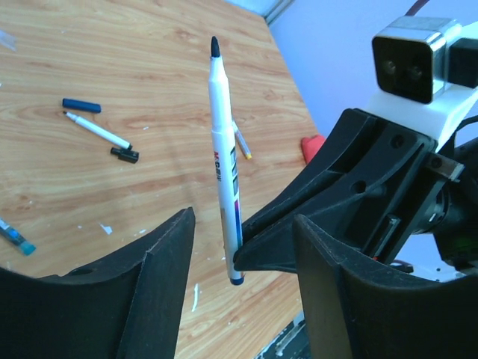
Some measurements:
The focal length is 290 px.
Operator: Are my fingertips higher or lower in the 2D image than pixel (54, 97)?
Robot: In the 2D image, the fingertips appear lower than pixel (54, 97).
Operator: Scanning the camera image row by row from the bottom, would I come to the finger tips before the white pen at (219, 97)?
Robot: Yes.
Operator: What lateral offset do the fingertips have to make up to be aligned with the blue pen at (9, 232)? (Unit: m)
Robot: For the blue pen at (9, 232): 0.212 m to the left.
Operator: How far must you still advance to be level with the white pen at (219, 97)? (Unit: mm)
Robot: The white pen at (219, 97) is 18 mm ahead.
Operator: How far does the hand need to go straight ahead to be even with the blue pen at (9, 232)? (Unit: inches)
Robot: 1.8 in.
